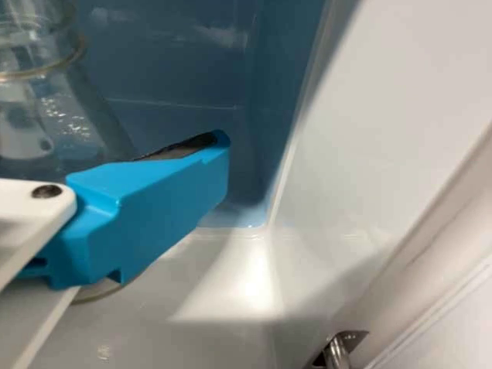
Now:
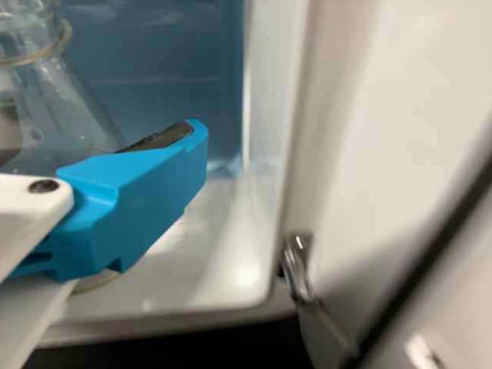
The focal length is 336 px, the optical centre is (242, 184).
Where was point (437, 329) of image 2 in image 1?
out of view
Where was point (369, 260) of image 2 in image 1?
out of view
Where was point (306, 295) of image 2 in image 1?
out of view
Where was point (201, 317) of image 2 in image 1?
out of view
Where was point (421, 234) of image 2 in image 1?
out of view
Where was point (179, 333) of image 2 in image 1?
out of view
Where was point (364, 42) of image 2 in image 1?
out of view
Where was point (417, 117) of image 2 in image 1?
out of view
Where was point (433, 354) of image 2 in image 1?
out of view
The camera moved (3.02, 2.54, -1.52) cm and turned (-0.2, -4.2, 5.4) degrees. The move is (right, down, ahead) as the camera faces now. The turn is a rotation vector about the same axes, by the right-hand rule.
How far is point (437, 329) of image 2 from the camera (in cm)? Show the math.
In image 1: out of view, so can't triangulate
Depth ≈ 8.6 cm
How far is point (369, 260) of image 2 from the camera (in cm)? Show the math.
In image 1: out of view, so can't triangulate
Depth ≈ 9.3 cm
